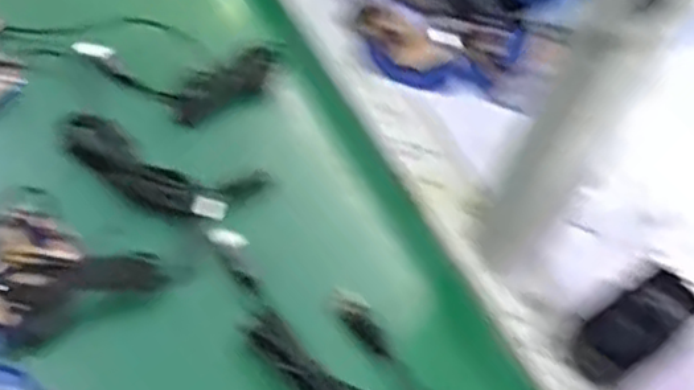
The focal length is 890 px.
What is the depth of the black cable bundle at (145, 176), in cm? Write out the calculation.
Edge pixels: (62, 123), (262, 193)
Actual size ≈ 13.4 cm
Size in pixels = √((262 - 62)² + (193 - 123)²) = 212 px
Depth = focal length · actual size / size in pixels = 890 · 13.4 / 212 = 56.3 cm
